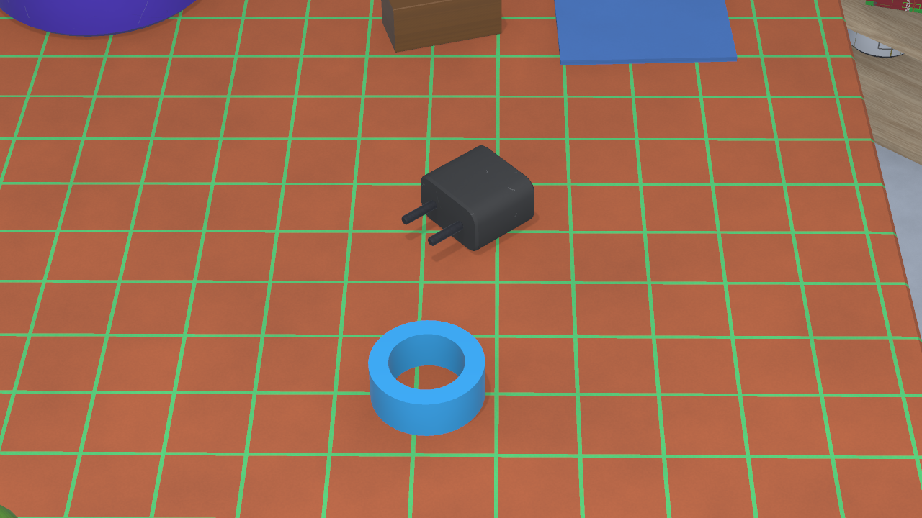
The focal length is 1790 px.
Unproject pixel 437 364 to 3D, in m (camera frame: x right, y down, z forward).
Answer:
(-0.010, 0.045, 0.768)

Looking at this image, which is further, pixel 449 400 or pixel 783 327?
pixel 783 327

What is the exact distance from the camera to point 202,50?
0.94 metres

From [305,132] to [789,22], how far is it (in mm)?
266

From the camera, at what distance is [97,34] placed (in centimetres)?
94.3

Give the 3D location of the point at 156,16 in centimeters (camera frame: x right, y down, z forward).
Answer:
(-16.1, -12.8, 94.8)

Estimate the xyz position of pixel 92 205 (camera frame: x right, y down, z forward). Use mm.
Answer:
(-174, -25, 848)

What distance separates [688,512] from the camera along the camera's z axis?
2.323 ft

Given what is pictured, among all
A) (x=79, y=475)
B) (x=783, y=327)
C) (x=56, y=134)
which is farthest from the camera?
(x=56, y=134)

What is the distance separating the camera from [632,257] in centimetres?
81.7

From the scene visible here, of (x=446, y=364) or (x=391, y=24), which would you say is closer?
(x=446, y=364)

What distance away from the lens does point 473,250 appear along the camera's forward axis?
2.687 ft

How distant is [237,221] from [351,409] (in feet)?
0.44

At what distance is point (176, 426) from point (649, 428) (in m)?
0.20

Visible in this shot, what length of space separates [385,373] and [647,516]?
12.2 centimetres

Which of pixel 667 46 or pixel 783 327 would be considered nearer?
pixel 783 327

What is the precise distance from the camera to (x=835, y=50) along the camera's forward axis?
0.93 meters

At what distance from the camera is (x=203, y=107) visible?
902 mm

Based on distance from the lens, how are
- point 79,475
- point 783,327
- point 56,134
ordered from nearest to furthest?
point 79,475 → point 783,327 → point 56,134

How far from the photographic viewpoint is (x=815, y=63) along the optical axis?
3.027 ft

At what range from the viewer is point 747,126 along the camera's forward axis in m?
0.89

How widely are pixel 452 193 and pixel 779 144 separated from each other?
173 millimetres

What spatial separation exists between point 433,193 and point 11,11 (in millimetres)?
279
